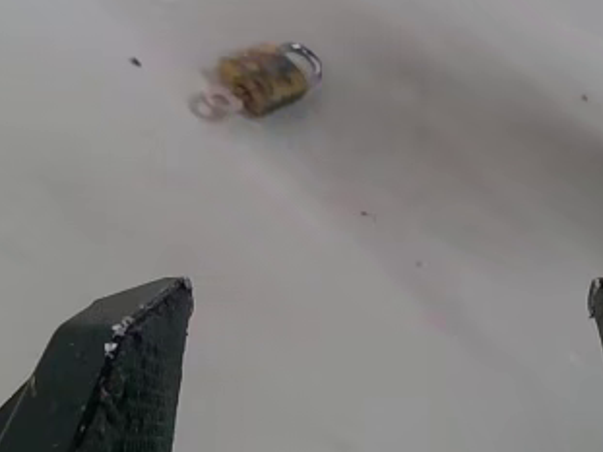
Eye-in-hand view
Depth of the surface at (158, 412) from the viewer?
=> 8.5 centimetres
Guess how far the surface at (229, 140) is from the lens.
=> 25.1 centimetres
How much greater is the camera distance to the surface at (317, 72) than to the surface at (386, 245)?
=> 3.9 centimetres
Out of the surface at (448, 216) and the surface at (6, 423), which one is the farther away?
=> the surface at (448, 216)
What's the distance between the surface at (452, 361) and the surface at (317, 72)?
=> 12.3 centimetres
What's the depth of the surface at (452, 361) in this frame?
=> 23.1 centimetres
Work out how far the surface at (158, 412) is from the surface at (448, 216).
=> 20.3 centimetres
